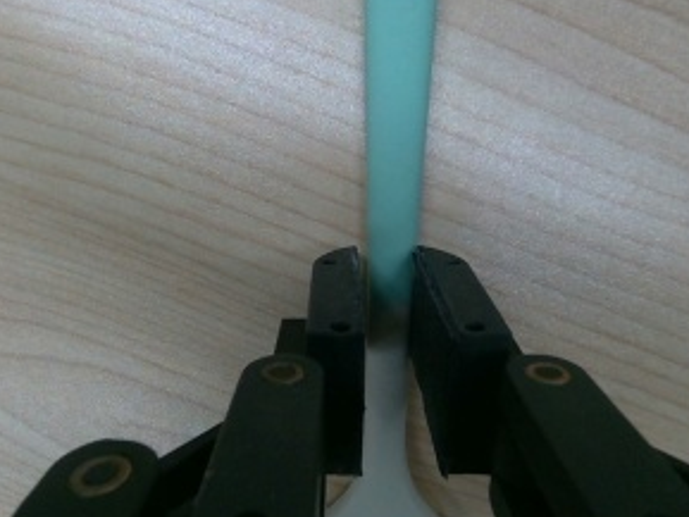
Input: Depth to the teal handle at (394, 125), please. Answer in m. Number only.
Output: 0.104
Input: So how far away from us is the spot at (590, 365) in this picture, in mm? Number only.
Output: 113
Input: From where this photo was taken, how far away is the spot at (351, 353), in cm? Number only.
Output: 7.2
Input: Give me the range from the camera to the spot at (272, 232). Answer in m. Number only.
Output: 0.112
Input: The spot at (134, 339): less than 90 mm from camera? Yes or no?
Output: No
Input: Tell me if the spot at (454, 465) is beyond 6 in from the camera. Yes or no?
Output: No
